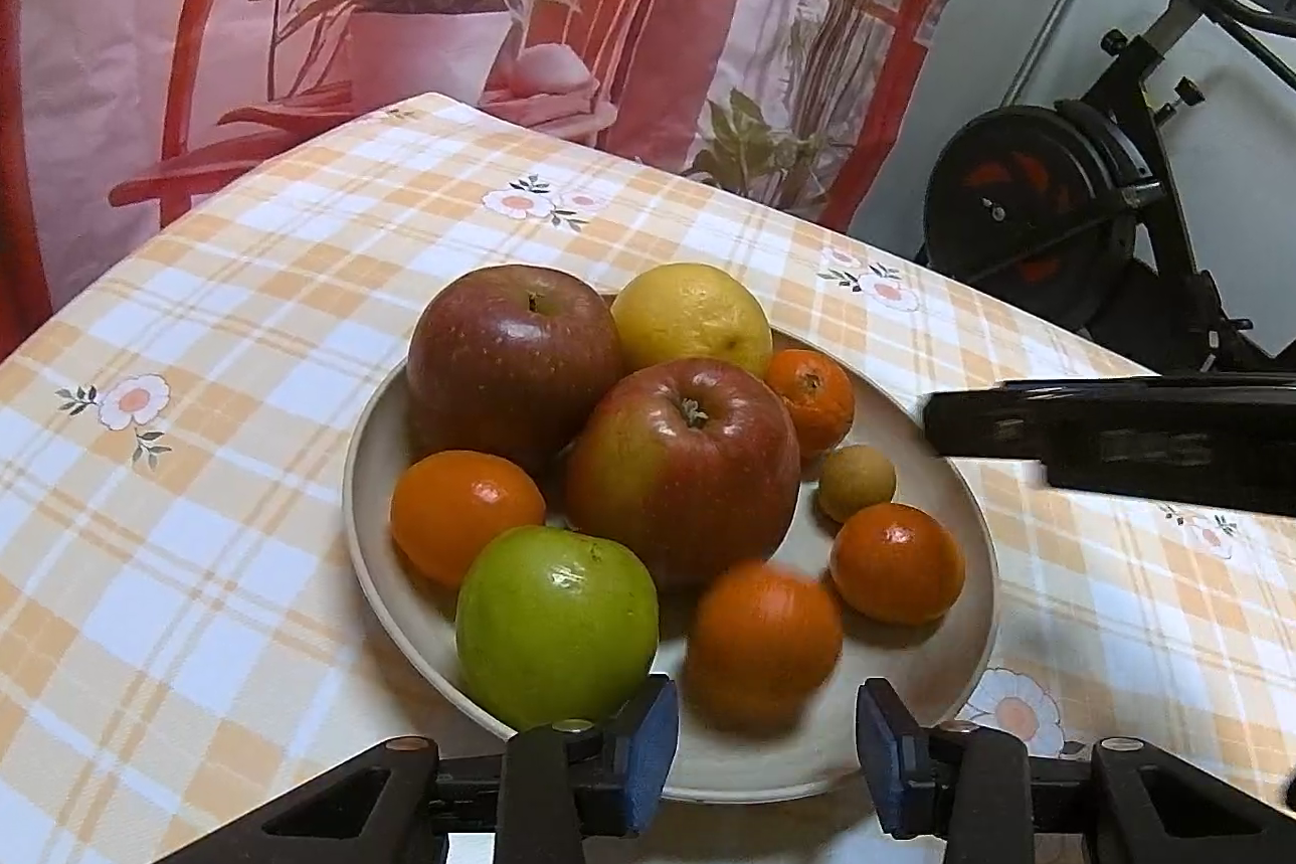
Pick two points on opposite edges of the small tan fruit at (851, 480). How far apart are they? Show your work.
Physical size ~ 2.9 cm
Opposite edges: (815, 498), (891, 462)
Size in pixels = sqrt((891 - 815)**2 + (498 - 462)**2) = 84 px
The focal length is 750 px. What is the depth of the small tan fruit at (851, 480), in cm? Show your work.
Distance = focal length * physical size / size in pixels = 750 * 2.9 / 84 = 25.9 cm
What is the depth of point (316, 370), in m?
0.23
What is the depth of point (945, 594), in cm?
22.0
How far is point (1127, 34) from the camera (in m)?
1.26
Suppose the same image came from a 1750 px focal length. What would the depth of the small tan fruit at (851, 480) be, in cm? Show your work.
Distance = focal length * physical size / size in pixels = 1750 * 2.9 / 84 = 60.4 cm
